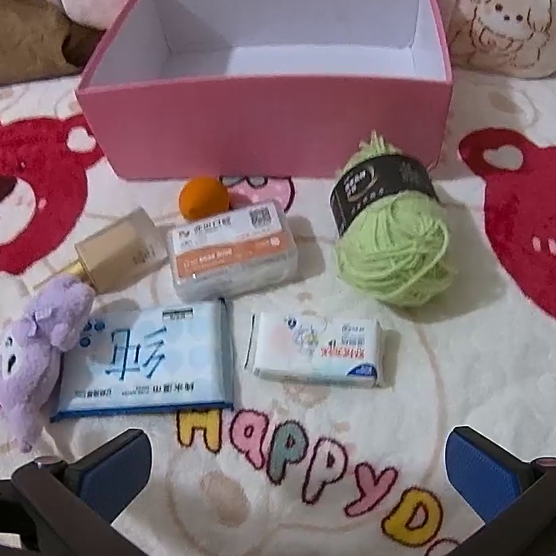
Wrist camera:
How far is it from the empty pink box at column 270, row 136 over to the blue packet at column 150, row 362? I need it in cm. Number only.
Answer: 18.6
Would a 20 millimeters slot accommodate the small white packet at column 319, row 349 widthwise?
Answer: no
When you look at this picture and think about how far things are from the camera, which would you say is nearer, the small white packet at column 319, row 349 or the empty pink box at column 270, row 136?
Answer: small white packet
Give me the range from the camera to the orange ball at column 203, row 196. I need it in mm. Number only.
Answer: 343
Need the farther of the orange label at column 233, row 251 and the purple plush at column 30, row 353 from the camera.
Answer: orange label
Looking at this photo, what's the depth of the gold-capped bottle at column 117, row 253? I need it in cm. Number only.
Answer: 33.9
